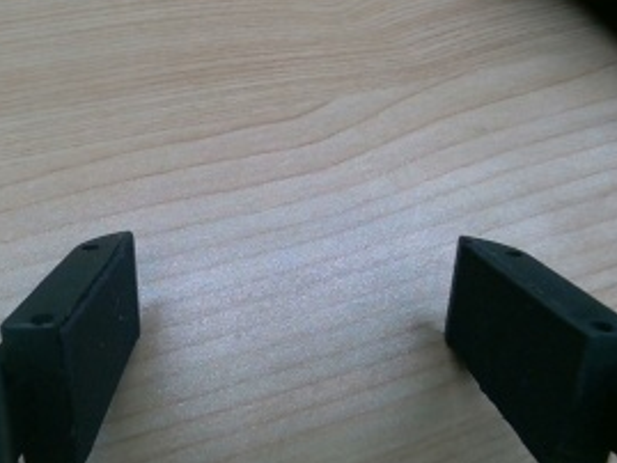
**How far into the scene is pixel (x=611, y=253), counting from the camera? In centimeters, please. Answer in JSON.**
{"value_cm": 12.9}

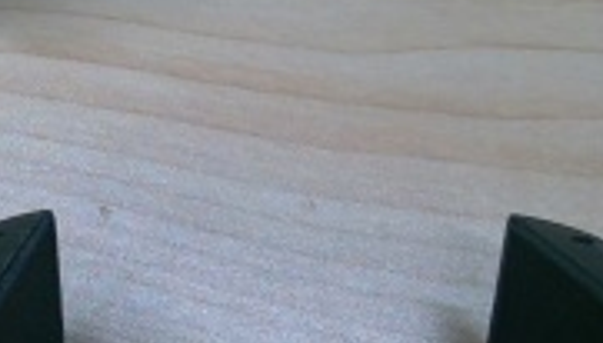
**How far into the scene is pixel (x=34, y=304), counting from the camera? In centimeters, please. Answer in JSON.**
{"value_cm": 7.9}

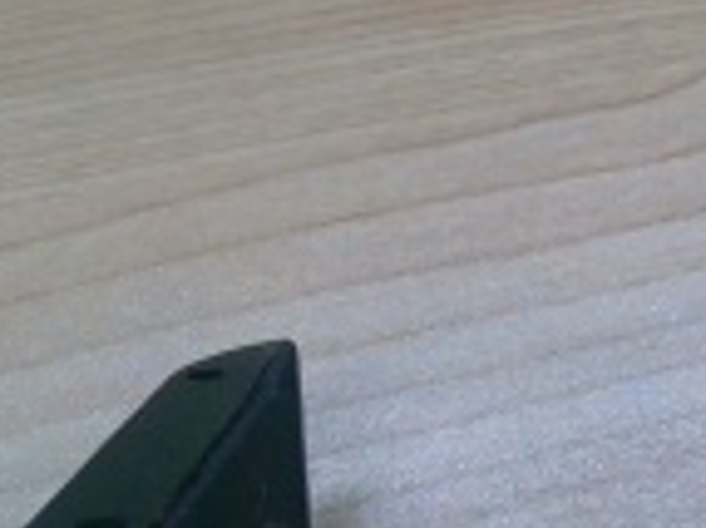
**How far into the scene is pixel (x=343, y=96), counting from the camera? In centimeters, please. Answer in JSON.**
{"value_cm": 14.3}

